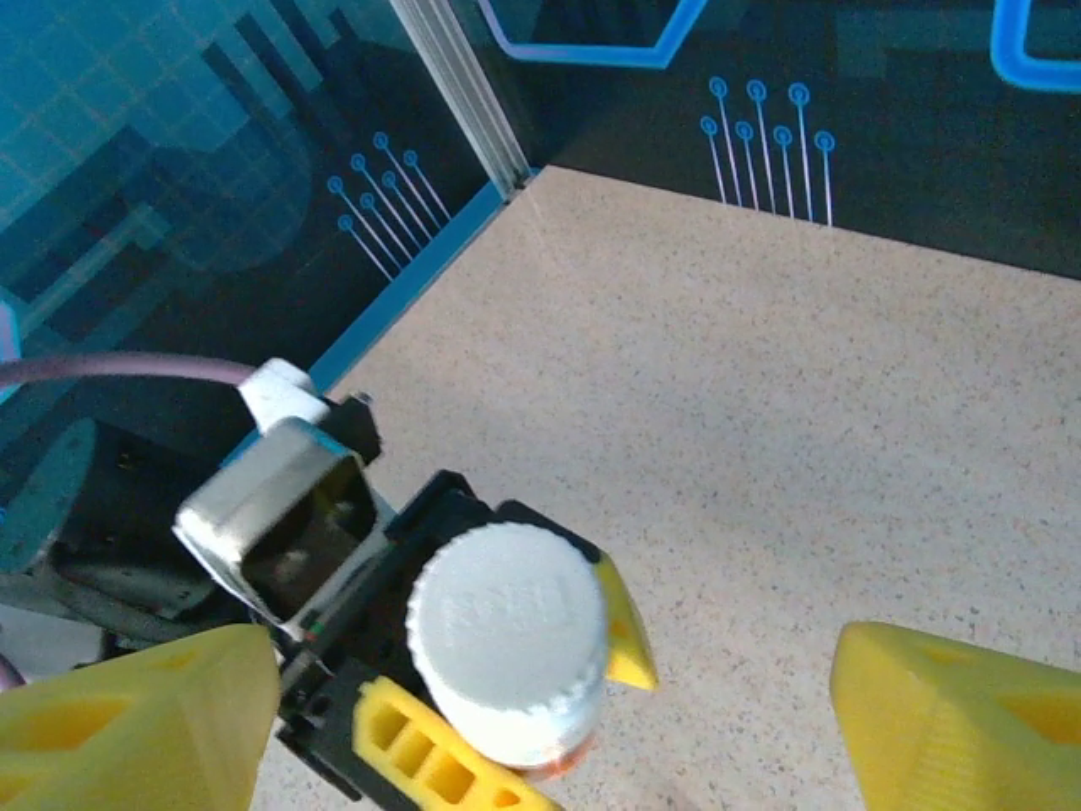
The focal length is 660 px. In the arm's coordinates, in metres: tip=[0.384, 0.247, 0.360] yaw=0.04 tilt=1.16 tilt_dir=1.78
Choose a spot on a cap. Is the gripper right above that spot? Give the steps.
Cap: pixel (507, 629)
Spot straight below the gripper: below the image
Error right in the image ~ -0.022 m
Error up in the image ~ 0.019 m
Image right, in the arm's axes = (cos(yaw), sin(yaw)) = (cos(0.04), sin(0.04)) = (0.999, 0.040)
Image up, in the arm's axes = (-sin(yaw), cos(yaw)) = (-0.040, 0.999)
Move = error right * image right + error up * image up = -0.022 * (0.999, 0.040) + 0.019 * (-0.040, 0.999) = (-0.023, 0.018) m
Goal = tip + move = (0.384, 0.247) + (-0.023, 0.018) = (0.361, 0.265) m
Distance to move = sqrt((-0.023)**2 + 0.018**2) = 0.029 m
Lined up (within 0.02 m)? 0.029 >= 0.02, so no
